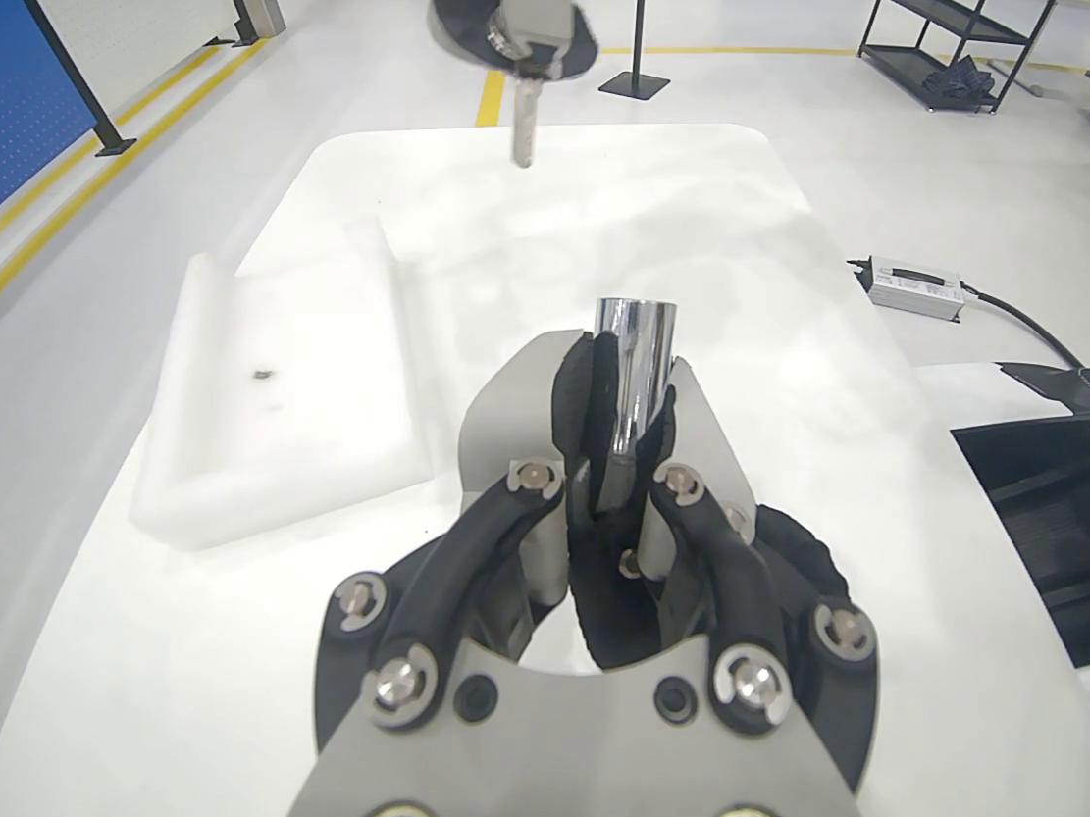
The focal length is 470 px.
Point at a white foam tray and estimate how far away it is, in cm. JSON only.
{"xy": [280, 413], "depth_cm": 33.1}
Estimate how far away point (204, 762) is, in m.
0.212
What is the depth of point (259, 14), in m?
2.958
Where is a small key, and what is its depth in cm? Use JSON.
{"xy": [528, 85], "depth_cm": 16.3}
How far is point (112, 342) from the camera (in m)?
1.263
